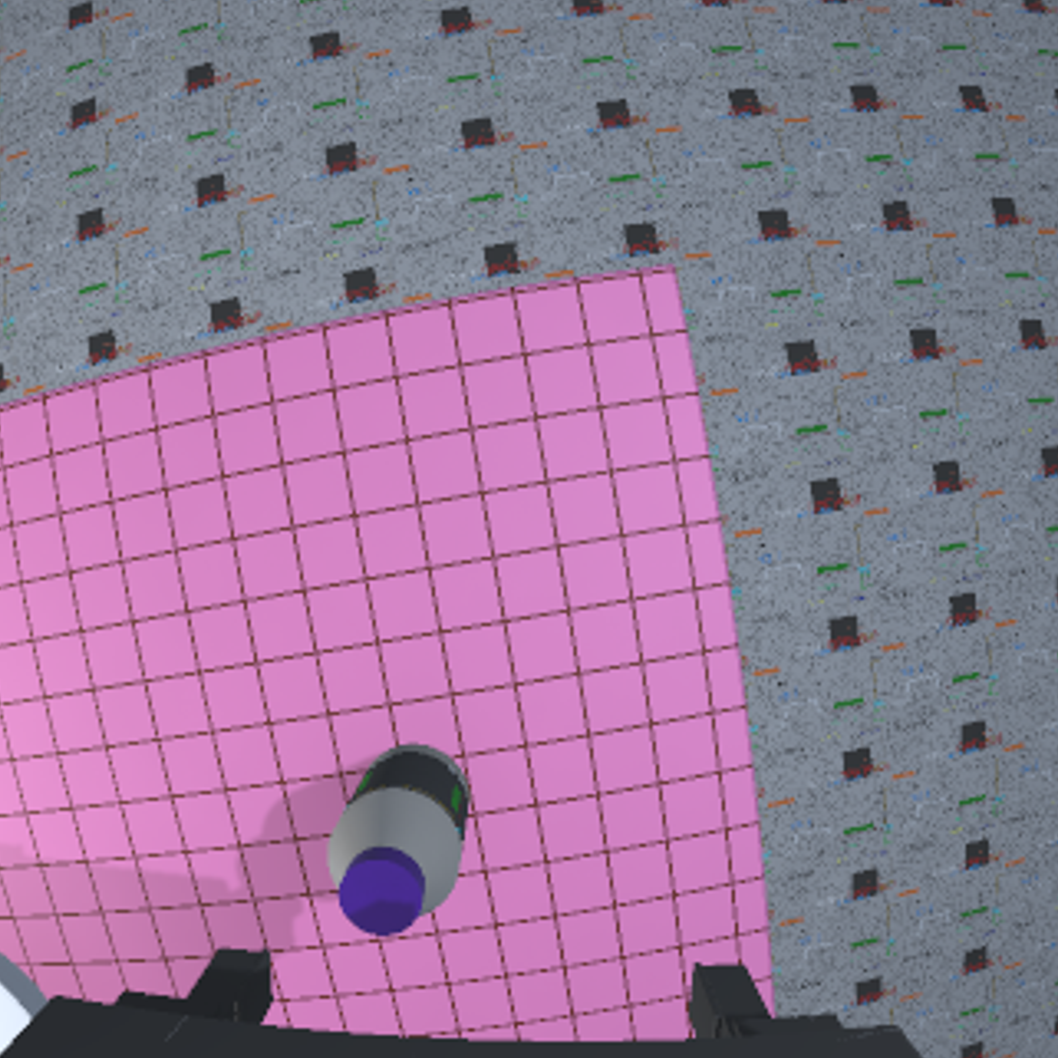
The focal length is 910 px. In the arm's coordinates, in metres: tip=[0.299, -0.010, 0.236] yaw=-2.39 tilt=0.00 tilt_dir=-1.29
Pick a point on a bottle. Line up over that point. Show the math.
Bottle: pixel (400, 838)
Spot straight below the gripper: (498, 713)
Error right in the image ≈ -0.035 m
Error up in the image ≈ -0.025 m
Image right, in the arm's axes = (cos(yaw), sin(yaw)) = (cos(-2.39), sin(-2.39)) = (-0.731, -0.683)
Image up, in the arm's axes = (-sin(yaw), cos(yaw)) = (0.683, -0.731)
Move = error right × image right + error up × image up = -0.035 × (-0.731, -0.683) + (-0.025) × (0.683, -0.731) = (0.009, 0.042) m
Target = tip + move = (0.299, -0.010) + (0.009, 0.042) = (0.308, 0.032) m
Distance to move = √(0.009² + 0.042²) = 0.043 m
Already lined up (within 0.02 m)? 0.043 ≥ 0.02, so no
